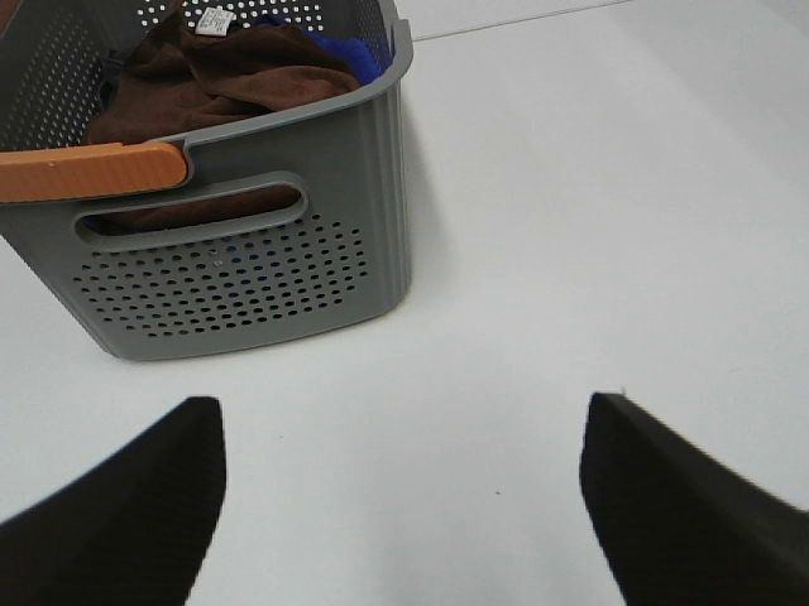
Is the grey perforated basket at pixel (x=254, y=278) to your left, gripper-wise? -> Yes.
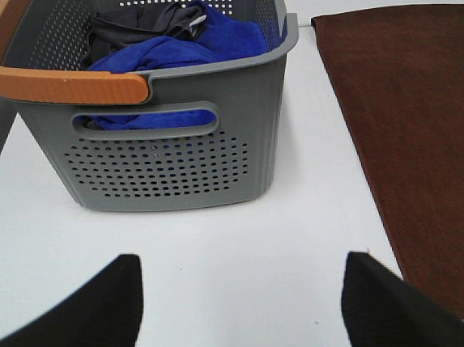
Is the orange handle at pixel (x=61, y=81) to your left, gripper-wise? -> Yes.
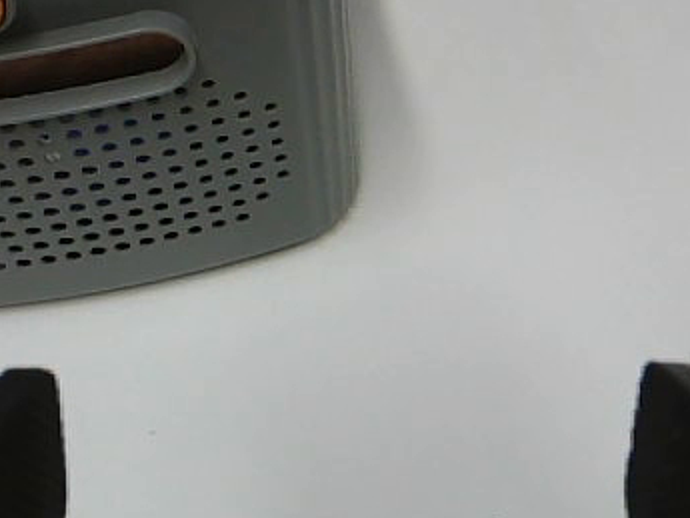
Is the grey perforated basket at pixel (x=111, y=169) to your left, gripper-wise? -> Yes.
